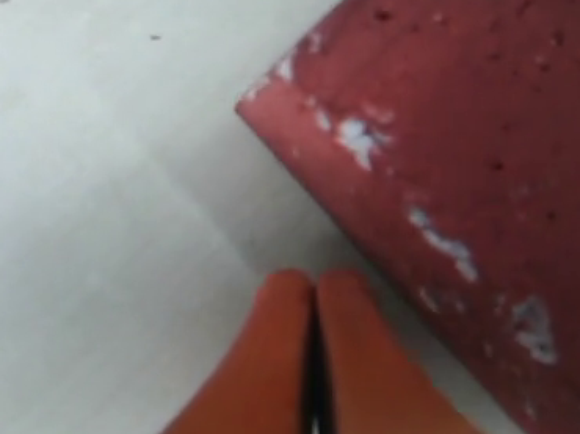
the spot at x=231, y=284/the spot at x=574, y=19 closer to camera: the spot at x=574, y=19
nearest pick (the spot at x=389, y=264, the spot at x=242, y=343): the spot at x=242, y=343
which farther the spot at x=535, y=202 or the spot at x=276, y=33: the spot at x=276, y=33
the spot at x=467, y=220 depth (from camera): 0.10 m
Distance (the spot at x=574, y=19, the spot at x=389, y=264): 0.05 m
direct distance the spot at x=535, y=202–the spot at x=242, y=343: 0.04 m
